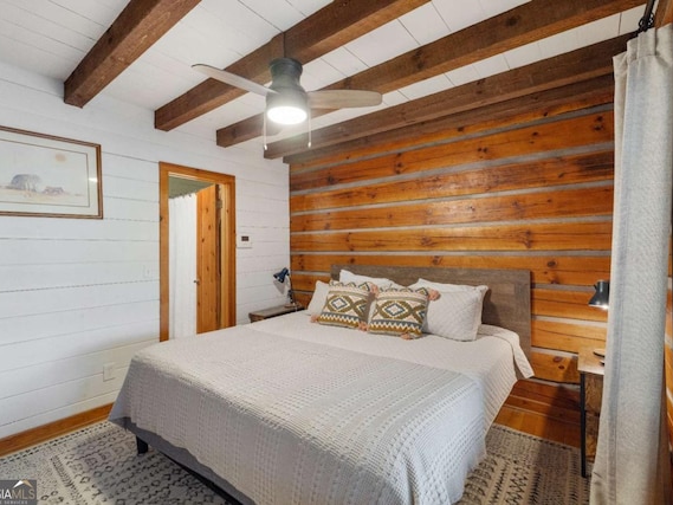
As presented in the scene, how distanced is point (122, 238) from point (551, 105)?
3475 millimetres

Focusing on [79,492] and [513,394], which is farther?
[513,394]

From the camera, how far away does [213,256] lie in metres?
3.95

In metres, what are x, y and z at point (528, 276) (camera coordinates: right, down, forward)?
(1.48, 0.18, 2.64)

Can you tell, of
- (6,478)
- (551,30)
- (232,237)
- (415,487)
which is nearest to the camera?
(415,487)

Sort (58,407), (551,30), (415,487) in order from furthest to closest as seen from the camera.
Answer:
(58,407) > (551,30) > (415,487)

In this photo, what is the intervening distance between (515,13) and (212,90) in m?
1.87

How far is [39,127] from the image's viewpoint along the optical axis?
2383 mm

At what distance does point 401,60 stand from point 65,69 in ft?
7.26

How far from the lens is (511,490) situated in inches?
72.3

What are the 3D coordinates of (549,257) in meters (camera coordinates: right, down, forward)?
(1.61, 0.04, 2.58)

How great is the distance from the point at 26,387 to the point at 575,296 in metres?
3.88

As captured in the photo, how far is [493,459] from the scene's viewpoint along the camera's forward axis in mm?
2122

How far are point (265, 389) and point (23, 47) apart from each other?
2.45 meters

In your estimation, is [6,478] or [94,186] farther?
[94,186]

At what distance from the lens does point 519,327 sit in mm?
2654

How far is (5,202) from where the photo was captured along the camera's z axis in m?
2.25

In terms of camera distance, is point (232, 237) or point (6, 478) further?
point (232, 237)

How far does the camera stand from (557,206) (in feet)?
8.30

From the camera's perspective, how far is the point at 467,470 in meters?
1.48

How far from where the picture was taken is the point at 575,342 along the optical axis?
8.17 feet

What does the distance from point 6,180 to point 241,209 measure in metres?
1.86

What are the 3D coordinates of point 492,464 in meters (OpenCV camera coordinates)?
(0.95, 1.28, 2.07)
